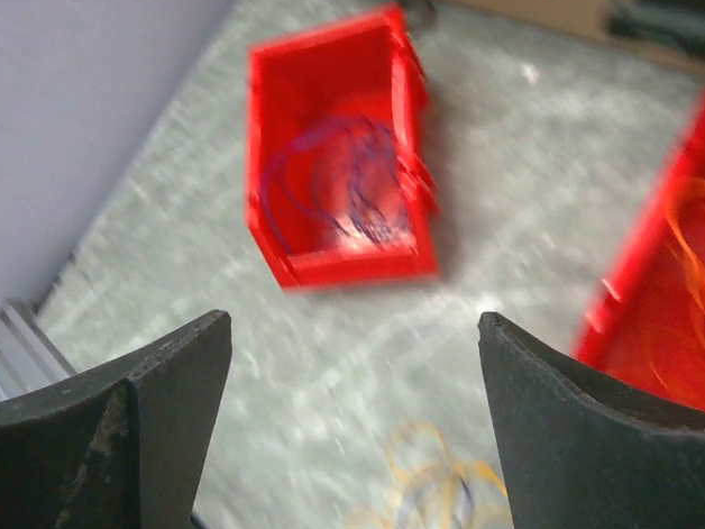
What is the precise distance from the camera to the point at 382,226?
380 millimetres

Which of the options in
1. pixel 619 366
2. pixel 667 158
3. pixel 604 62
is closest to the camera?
pixel 619 366

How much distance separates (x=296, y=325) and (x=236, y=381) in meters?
0.070

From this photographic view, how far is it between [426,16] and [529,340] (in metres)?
0.383

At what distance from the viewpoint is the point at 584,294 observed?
1.037 feet

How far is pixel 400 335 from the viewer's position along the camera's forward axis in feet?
1.182

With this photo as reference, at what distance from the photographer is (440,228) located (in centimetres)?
36.8

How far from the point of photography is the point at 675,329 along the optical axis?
0.285m

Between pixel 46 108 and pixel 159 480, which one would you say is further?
pixel 46 108

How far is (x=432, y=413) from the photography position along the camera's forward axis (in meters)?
0.337

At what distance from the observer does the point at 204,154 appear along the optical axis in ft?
1.588

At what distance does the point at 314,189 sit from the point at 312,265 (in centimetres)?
8.7

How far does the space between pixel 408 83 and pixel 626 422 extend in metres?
0.289

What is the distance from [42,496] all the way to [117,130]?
544mm

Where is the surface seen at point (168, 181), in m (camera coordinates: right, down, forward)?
(-0.184, -0.084, 0.495)

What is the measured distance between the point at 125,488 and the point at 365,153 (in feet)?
1.127

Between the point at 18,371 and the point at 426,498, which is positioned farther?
the point at 18,371

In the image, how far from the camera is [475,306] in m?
0.343

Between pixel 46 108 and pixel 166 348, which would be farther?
pixel 46 108

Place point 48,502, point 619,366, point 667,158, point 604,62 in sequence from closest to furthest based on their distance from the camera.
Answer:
1. point 48,502
2. point 619,366
3. point 667,158
4. point 604,62

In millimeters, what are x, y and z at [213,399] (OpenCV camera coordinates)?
(-38, 37, 134)

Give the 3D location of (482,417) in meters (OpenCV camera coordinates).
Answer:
(0.087, 0.102, 0.324)

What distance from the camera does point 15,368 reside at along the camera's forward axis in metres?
0.513
